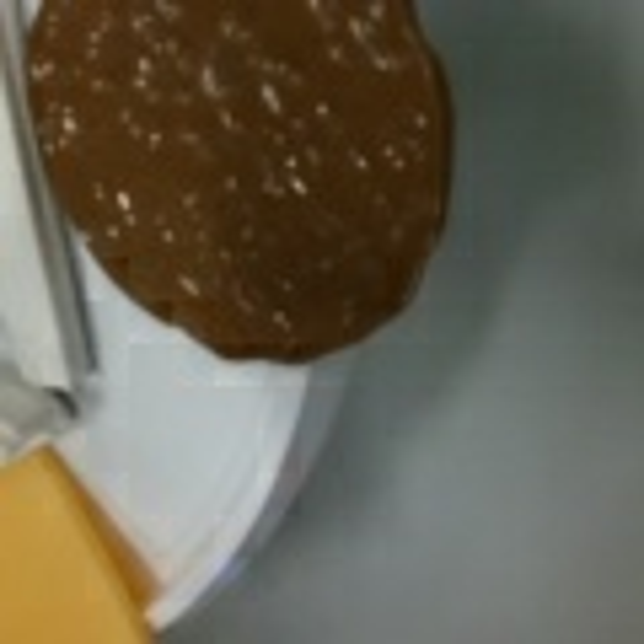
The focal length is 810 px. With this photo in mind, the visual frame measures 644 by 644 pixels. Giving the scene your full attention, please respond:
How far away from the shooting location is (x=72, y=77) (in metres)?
0.128

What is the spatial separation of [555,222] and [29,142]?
0.132m

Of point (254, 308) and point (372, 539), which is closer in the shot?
point (254, 308)

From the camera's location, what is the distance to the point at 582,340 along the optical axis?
0.220 m

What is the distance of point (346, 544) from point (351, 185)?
0.181 m

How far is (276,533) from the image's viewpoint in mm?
279

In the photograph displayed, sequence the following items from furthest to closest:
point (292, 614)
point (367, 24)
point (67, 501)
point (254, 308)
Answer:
point (292, 614), point (67, 501), point (254, 308), point (367, 24)

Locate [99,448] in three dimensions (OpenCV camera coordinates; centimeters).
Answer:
(-5.1, 2.1, 16.8)

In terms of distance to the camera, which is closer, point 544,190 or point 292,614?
point 544,190

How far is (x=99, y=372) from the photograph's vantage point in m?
0.159

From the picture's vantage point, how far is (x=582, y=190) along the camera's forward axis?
0.208 m

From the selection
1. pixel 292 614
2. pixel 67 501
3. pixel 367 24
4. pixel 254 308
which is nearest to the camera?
pixel 367 24

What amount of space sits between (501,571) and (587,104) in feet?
0.458

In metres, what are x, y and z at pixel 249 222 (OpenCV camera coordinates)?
(-0.015, -0.019, 0.124)

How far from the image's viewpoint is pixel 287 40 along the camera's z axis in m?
0.110

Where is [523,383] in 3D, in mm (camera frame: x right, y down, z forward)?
(49, 10, 230)

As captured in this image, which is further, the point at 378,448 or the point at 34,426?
the point at 378,448

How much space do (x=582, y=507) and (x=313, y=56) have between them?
0.551 feet

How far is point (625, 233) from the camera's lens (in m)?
0.207

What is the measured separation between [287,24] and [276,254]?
33mm

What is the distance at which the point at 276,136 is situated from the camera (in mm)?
116

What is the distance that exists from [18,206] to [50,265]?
0.039ft

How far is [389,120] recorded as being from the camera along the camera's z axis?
0.107m
